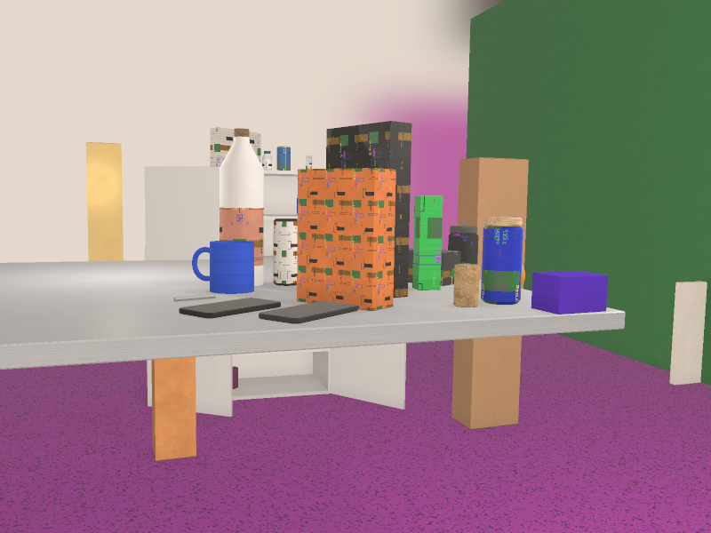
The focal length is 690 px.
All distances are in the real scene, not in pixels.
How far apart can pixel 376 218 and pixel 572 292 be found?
0.333m

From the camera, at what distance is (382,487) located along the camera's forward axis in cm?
221.6

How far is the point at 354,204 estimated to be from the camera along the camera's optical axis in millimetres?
1099

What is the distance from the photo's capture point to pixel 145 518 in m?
1.977

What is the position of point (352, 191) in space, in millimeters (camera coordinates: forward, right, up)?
(1099, -5, 119)

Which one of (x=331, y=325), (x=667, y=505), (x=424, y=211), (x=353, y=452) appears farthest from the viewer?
(x=353, y=452)

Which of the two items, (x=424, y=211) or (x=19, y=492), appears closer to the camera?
(x=424, y=211)

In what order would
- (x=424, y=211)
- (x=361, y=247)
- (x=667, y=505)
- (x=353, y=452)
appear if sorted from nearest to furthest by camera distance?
(x=361, y=247) < (x=424, y=211) < (x=667, y=505) < (x=353, y=452)

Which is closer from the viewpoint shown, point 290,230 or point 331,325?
point 331,325

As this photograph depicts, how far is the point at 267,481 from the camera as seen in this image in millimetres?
2243

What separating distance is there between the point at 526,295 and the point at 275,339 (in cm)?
57.5

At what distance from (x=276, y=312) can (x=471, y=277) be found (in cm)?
33.4

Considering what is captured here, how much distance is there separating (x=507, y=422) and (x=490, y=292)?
5.913ft

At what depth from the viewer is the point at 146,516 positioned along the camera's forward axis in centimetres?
198.8

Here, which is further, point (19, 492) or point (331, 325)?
point (19, 492)

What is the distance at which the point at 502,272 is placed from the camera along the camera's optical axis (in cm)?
117.2

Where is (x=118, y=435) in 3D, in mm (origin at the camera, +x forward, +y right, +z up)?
(2651, -907, -649)

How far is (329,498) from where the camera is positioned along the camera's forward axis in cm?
212.5

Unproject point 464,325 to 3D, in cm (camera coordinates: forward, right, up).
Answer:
(102.9, 16.2, -8.8)

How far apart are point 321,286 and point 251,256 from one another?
0.197 metres

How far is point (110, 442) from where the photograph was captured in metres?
2.573

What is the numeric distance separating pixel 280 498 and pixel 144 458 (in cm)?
59.4

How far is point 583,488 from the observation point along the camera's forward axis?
2.234 meters
